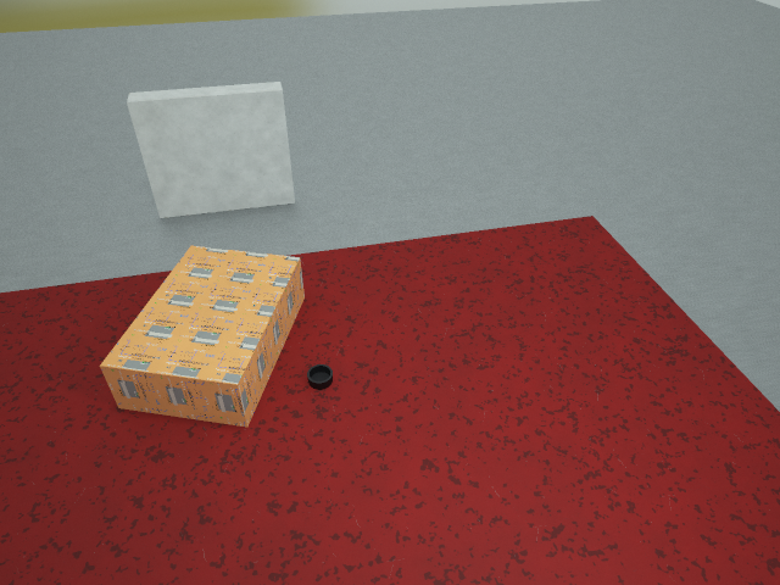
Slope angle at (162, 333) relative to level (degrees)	0
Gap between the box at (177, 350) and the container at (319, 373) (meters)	0.053
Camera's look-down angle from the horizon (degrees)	39
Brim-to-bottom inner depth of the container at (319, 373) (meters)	0.012
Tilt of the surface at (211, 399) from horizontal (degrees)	90
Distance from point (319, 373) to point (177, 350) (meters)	0.191
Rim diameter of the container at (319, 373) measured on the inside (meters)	0.029
